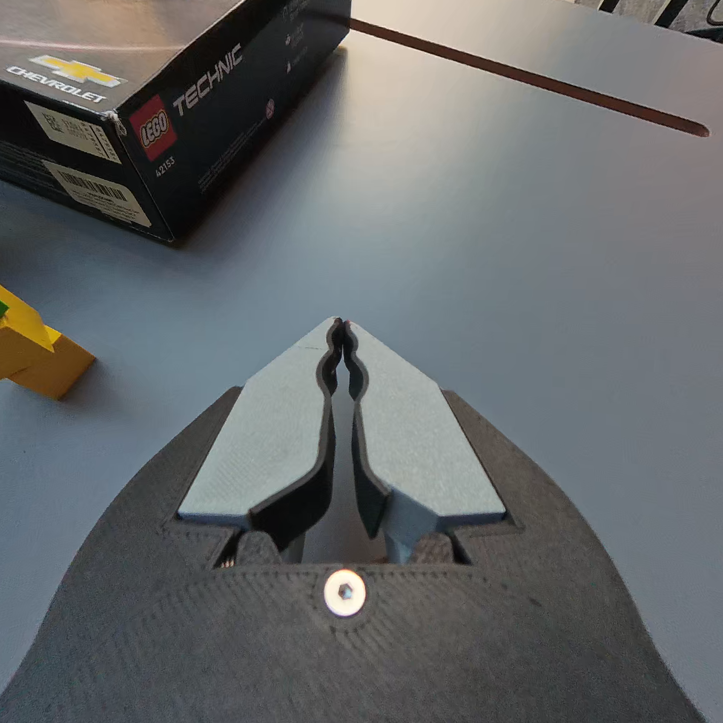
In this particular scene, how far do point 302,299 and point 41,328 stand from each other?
0.117 metres

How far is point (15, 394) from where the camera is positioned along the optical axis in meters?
0.153

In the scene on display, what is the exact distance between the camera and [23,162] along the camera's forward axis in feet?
0.569

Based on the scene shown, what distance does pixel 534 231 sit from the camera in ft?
0.760

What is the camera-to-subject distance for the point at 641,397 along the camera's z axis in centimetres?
19.0

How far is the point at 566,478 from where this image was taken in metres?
0.168

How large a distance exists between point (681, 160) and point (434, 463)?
1.168ft

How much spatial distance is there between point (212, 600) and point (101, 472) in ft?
0.443

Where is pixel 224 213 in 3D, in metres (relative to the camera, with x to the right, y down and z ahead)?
(-0.087, -0.093, 0.210)

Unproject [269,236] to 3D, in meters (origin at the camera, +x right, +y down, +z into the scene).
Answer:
(-0.057, -0.077, 0.207)

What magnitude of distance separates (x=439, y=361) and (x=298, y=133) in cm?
19.8

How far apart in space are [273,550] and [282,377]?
0.050 m

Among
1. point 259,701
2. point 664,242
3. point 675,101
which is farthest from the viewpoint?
point 675,101

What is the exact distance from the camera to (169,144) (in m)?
0.158

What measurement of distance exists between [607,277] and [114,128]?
27.1 cm

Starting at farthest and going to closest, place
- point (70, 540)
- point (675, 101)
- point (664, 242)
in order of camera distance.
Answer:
1. point (675, 101)
2. point (664, 242)
3. point (70, 540)

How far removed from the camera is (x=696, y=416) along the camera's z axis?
0.620 ft

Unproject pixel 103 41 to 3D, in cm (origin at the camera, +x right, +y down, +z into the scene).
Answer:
(-11.9, -14.8, 15.0)

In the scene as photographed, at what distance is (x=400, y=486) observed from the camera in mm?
70

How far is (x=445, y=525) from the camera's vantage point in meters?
0.065

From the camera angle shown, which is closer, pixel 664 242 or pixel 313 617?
pixel 313 617

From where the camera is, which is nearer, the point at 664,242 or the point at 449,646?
the point at 449,646
